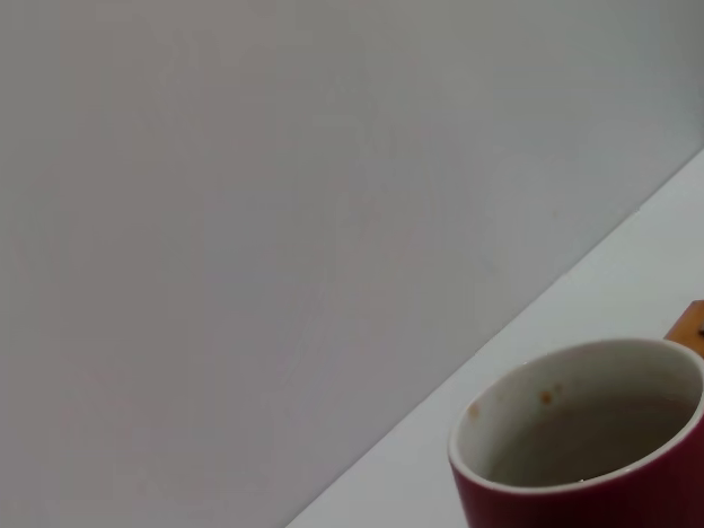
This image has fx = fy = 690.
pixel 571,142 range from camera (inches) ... 23.2
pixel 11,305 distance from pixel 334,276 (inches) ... 7.7
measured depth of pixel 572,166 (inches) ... 23.2
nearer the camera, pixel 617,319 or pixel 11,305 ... pixel 11,305
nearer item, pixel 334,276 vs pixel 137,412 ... pixel 137,412
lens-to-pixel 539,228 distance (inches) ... 22.5
